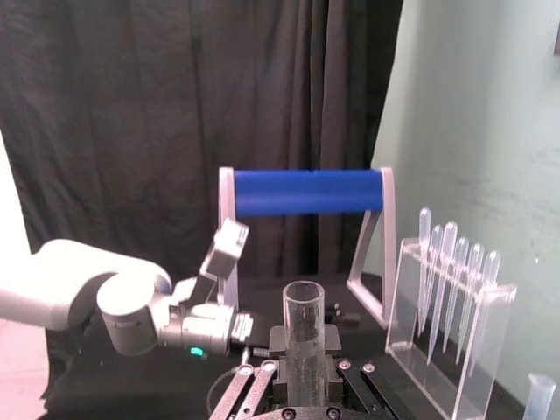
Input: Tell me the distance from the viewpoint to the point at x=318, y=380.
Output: That's 14.5 cm.
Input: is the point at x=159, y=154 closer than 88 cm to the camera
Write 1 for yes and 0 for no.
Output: 0
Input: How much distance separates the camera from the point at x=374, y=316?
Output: 70.6 cm.
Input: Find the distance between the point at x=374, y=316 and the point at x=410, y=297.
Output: My estimate is 17.1 cm.
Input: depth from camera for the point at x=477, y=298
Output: Depth: 40.0 cm.
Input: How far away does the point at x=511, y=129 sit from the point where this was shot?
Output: Roughly 77.8 cm from the viewpoint.
